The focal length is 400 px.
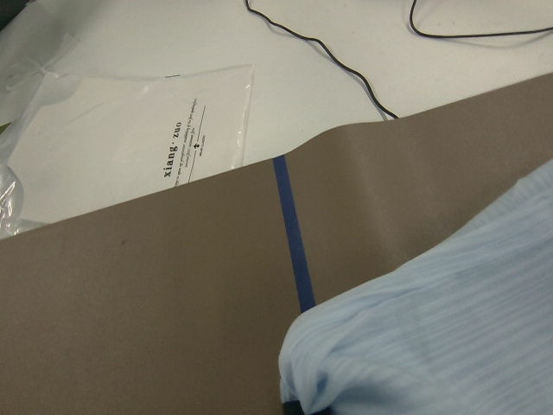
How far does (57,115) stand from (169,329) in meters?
0.420

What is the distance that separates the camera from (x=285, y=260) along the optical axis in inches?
10.82

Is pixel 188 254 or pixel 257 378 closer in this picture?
pixel 257 378

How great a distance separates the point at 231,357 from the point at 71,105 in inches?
18.61

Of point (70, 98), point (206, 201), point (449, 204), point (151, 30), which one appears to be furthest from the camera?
point (151, 30)

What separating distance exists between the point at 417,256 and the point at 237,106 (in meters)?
0.341

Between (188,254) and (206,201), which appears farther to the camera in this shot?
(206,201)

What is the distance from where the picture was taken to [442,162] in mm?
280

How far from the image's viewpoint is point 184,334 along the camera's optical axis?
268mm

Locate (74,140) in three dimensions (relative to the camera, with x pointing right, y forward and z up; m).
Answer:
(-0.268, 0.532, 0.092)

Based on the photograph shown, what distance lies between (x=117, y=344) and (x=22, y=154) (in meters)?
0.356

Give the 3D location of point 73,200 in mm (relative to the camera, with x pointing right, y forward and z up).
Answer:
(-245, 482, 12)

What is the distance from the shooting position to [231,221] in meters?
0.303

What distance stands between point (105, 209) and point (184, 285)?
0.113 m

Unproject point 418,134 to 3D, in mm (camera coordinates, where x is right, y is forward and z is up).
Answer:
(105, 297, 56)

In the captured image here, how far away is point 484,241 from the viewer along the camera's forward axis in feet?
0.763

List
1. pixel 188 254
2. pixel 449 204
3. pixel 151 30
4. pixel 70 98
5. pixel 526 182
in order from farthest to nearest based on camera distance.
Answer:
pixel 151 30 > pixel 70 98 > pixel 188 254 > pixel 449 204 > pixel 526 182

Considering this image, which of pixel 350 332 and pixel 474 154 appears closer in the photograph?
pixel 350 332

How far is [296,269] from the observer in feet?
0.882

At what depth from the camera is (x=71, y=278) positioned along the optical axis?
0.317 metres

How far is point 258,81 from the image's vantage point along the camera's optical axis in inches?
21.06

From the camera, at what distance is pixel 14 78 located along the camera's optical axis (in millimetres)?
711

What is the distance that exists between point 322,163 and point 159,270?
145 mm
